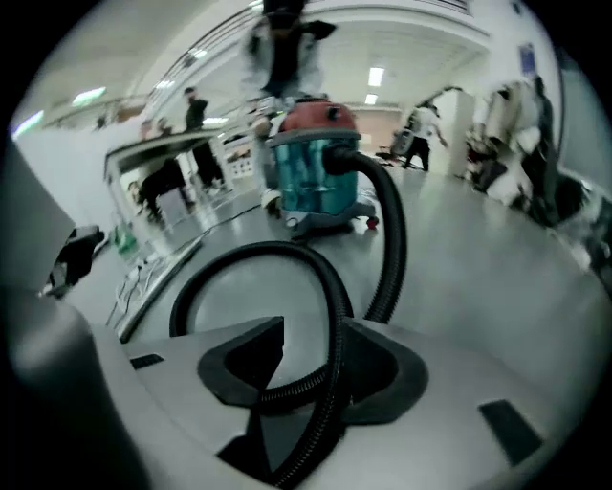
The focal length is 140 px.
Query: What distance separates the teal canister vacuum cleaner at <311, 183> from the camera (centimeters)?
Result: 40.6 cm
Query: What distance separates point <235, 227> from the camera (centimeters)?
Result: 69.6 cm
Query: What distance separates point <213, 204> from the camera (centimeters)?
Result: 118.0 cm
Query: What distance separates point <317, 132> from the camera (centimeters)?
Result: 30.7 cm
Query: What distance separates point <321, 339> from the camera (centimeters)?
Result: 24.8 cm
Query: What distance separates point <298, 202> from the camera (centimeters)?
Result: 45.4 cm
